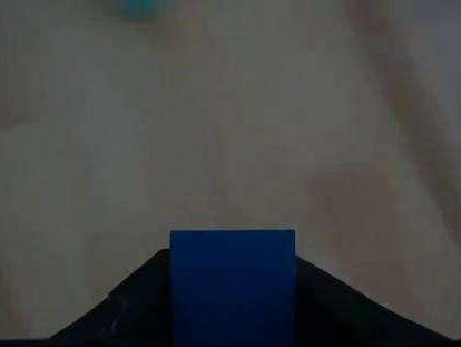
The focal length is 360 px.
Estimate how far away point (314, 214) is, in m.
0.219
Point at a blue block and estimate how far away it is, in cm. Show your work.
Pixel: (233, 292)
Edges: (172, 295), (295, 295)
Size in pixels = 295 - 172 = 123 px
True size ~ 2.9 cm
Distance = focal length * true size / size in pixels = 360 * 2.9 / 123 = 8.5 cm
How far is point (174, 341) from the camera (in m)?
0.086
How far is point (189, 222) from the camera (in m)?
0.213
